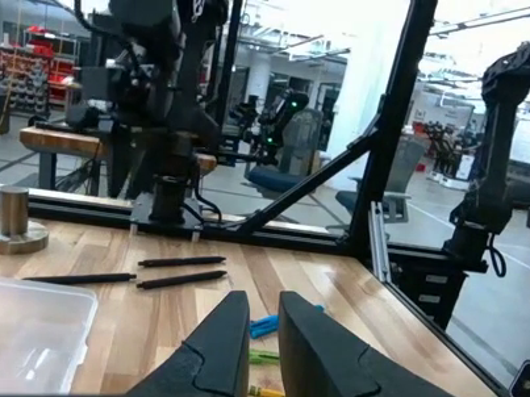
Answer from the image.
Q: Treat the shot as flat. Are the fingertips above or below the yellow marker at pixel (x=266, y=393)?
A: above
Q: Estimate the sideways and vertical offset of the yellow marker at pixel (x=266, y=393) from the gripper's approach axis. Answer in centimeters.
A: right by 2.3, down by 20.7
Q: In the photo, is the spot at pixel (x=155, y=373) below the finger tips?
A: yes
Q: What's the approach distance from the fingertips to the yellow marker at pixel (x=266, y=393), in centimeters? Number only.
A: 21.9
